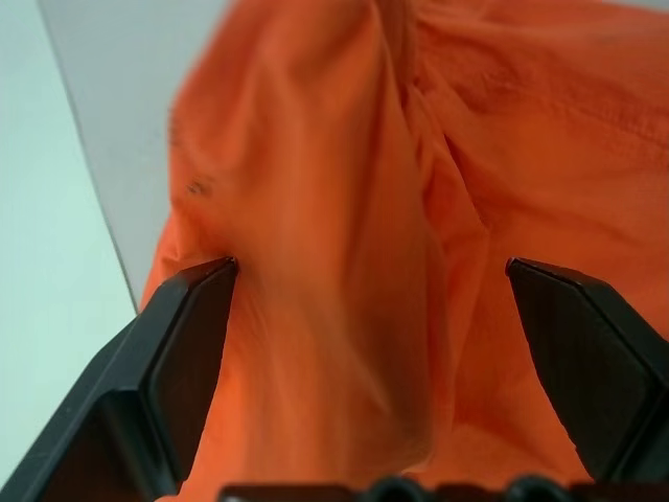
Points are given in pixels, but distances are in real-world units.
What is the Euclidean distance between point (171, 329) and point (236, 302)? Roughly is fine. Don't use digits. three centimetres
From where this photo was taken, how far away is point (553, 313)? Roughly is fine. Don't use digits. nine centimetres
Point (100, 379) and point (589, 289): distance? Roughly is fine. Don't use digits. nine centimetres
Compare the depth of point (236, 302) and point (589, 289). Which is farther? point (236, 302)
Tell me which of point (171, 329) and point (290, 321) sits nearer to the lens. point (171, 329)
what's the real distance point (535, 99) to point (553, 313)
Roughly is fine. Don't use digits. ten centimetres
